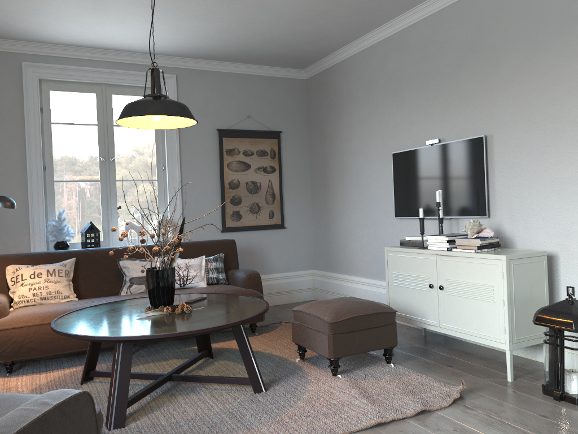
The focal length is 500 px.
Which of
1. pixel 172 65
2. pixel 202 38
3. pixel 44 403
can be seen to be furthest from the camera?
pixel 172 65

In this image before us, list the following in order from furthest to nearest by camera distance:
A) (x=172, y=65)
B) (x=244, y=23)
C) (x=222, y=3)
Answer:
(x=172, y=65)
(x=244, y=23)
(x=222, y=3)

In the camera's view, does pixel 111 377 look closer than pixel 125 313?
Yes

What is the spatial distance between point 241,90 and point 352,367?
3.48m

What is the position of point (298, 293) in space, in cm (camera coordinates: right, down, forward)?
(12, 94, 590)

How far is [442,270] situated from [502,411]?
1068mm

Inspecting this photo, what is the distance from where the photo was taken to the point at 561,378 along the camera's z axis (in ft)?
8.78

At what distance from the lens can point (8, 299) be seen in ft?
12.8

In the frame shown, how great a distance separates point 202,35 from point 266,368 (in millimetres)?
3039

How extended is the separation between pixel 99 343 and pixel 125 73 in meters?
2.88

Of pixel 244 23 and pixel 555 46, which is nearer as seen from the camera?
pixel 555 46

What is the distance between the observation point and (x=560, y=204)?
10.5 ft

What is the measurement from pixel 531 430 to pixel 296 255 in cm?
378

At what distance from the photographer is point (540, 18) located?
3.28 m

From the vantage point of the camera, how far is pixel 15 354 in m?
3.43

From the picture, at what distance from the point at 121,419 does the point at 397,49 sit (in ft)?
12.2

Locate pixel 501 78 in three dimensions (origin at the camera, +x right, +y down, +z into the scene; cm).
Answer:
(151, -96, 357)

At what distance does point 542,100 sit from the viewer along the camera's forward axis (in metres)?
3.29

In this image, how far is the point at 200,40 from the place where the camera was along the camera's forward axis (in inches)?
189

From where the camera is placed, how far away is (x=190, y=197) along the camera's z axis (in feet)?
17.6

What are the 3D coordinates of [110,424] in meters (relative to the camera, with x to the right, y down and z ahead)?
(-0.90, 1.06, 2.53)

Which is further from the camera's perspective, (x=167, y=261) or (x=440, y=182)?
(x=440, y=182)

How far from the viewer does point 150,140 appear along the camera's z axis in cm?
523
